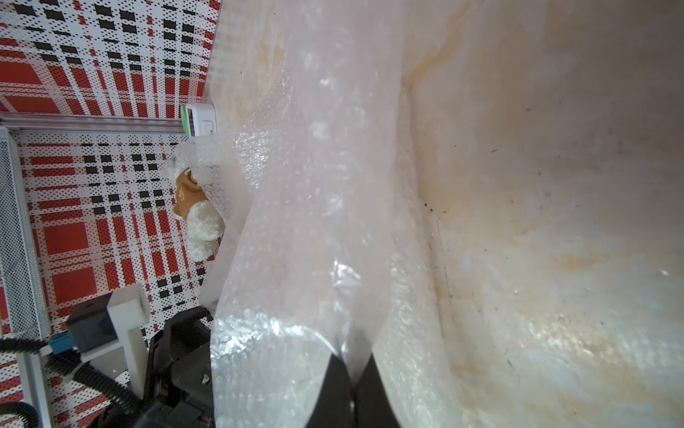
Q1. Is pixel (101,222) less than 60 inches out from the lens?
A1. Yes.

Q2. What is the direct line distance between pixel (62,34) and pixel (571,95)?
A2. 30.8 inches.

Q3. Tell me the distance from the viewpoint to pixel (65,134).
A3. 26.1 inches.

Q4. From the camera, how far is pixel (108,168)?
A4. 27.7 inches.

